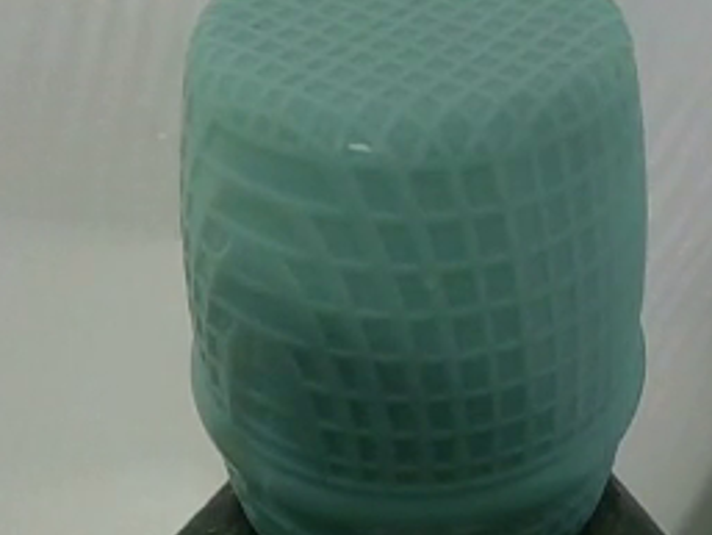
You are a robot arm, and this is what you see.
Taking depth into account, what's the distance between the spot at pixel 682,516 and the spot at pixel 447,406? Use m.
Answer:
0.146 metres
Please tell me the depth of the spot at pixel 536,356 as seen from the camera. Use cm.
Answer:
9.3 centimetres
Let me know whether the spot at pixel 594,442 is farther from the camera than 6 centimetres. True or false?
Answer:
True
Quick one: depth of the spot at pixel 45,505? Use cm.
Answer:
20.3 centimetres
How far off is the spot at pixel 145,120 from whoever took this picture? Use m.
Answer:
0.165 metres
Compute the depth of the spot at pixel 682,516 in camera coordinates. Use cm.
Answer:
22.0 centimetres
